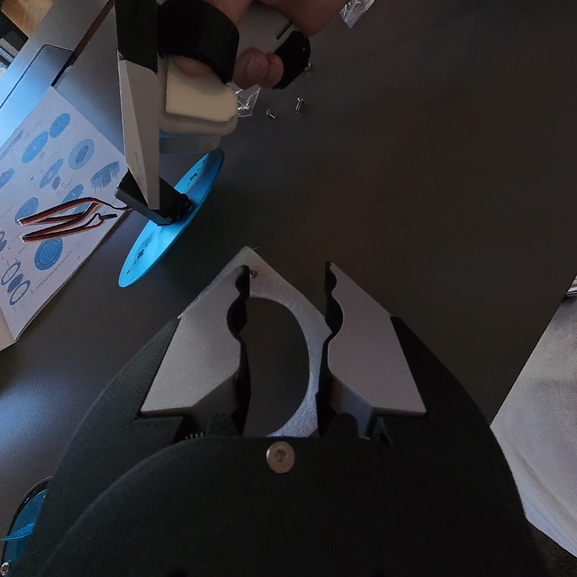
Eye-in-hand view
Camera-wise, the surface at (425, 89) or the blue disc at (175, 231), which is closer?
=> That would be the blue disc at (175, 231).
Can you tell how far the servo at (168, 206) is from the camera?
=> Roughly 0.148 m.
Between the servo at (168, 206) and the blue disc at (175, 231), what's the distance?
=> That's roughly 0.021 m.
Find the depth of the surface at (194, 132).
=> Looks like 0.138 m.
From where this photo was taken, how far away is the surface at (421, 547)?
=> 0.039 m or so.
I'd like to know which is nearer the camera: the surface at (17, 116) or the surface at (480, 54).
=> That would be the surface at (480, 54).
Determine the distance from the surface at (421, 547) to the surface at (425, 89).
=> About 0.241 m, straight-line.
